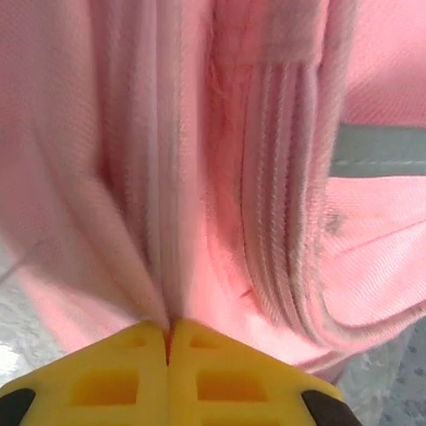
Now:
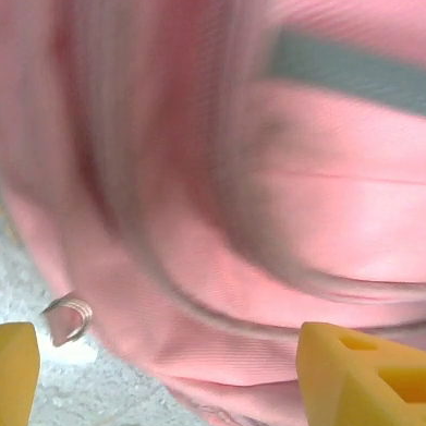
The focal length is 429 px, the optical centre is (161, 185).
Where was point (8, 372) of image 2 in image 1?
on the gripper
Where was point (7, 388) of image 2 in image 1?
on the gripper
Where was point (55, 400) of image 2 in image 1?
out of view
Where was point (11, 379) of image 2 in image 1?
on the gripper
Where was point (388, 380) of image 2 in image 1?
on the gripper
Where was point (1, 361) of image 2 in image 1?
on the gripper
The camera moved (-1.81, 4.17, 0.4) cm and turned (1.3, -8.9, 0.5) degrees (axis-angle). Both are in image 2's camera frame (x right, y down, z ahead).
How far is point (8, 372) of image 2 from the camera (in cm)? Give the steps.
Same point in image 1: it moves with the camera, so can't triangulate
Depth by eye: about 7.8 cm
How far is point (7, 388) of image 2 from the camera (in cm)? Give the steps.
Same point in image 1: it moves with the camera, so can't triangulate
Depth by eye: about 7.7 cm
